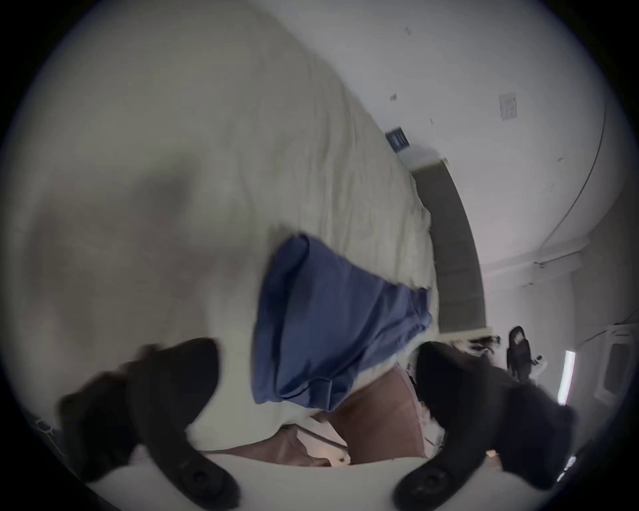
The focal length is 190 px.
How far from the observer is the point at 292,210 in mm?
187

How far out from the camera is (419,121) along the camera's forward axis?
0.880 meters

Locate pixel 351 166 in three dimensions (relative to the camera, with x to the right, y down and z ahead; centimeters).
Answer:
(6.0, -17.1, 33.1)

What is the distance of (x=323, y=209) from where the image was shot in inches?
9.12

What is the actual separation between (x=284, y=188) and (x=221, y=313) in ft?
0.429

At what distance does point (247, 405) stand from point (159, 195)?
0.165 metres

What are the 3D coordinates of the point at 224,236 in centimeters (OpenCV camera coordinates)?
(-7.0, -1.4, 12.6)

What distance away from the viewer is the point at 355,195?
1.037ft

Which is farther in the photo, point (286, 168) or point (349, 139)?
point (349, 139)

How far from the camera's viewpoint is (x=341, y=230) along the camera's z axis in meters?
0.258

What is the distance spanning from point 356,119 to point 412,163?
1.005 metres

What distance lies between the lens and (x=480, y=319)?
685mm

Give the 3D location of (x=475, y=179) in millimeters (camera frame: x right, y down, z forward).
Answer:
(1412, -700, 1231)

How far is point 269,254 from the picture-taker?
0.156 m

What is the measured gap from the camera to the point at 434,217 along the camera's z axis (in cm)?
99.7

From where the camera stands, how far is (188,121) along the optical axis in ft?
0.339

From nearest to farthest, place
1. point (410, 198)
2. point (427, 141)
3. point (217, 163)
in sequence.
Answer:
point (217, 163), point (410, 198), point (427, 141)

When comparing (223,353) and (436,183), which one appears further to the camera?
(436,183)

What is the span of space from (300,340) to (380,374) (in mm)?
324

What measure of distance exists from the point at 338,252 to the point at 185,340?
0.197 m

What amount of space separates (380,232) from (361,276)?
18.4 centimetres

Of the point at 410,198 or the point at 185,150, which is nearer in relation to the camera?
the point at 185,150

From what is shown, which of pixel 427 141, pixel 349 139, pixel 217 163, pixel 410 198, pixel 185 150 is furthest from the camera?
pixel 427 141
